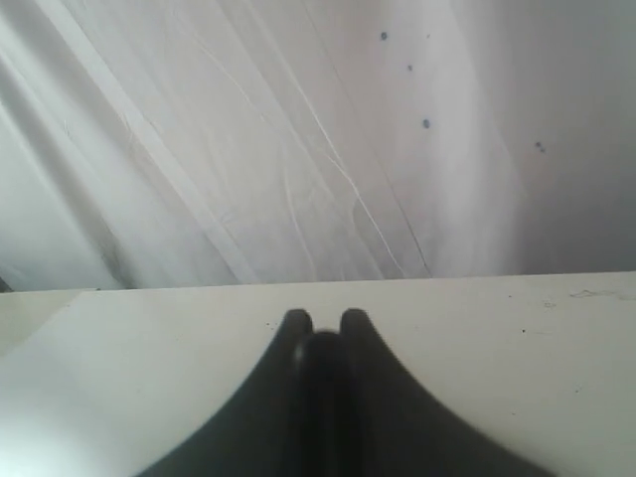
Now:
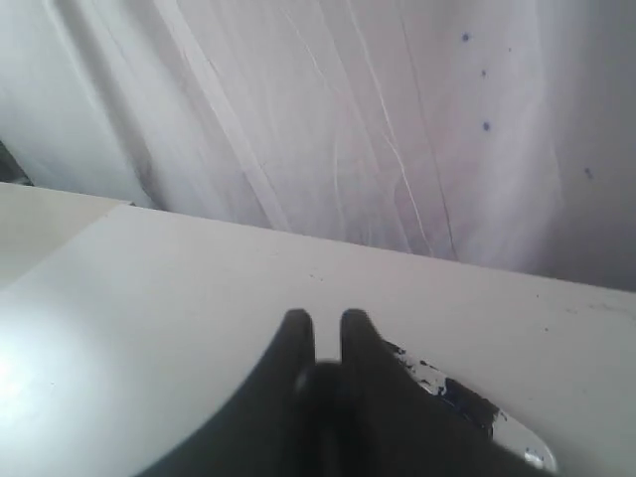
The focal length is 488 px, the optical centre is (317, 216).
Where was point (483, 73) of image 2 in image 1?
[409, 68]
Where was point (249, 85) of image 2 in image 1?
[192, 137]
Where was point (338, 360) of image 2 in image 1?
on the gripper
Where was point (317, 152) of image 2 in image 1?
[270, 193]
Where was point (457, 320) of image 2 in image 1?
[435, 337]
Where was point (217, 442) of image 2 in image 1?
on the gripper
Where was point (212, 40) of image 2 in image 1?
[148, 99]
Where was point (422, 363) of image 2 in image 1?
hidden
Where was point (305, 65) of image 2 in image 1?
[239, 102]
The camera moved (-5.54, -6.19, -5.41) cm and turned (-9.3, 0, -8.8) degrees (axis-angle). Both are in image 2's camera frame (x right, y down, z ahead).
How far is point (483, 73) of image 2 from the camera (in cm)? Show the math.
In image 1: (409, 68)
Lens distortion: small
With the camera's turn undone = (409, 68) rotated by (9.3, 0, 8.8) degrees = (444, -6)
Disparity in y = -6 − 73 = -79 px
Pixels from centre = -6 − 216 = -222 px
Depth = (focal length × move down − pixels from centre × move ahead) / disparity = (488 × (-6.19) − (-222) × (-5.41)) / (-79) = (-3020.72 − 1201.02) / (-79) = -4221.74 / (-79) = 53.4 cm
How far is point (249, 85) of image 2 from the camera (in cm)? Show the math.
In image 1: (192, 137)
Lens distortion: small
With the camera's turn undone = (192, 137) rotated by (9.3, 0, 8.8) degrees = (207, 34)
Disparity in y = 34 − 85 = -51 px
Pixels from centre = 34 − 216 = -182 px
Depth = (focal length × move down − pixels from centre × move ahead) / disparity = (488 × (-6.19) − (-182) × (-5.41)) / (-51) = (-3020.72 − 984.62) / (-51) = -4005.34 / (-51) = 78.5 cm
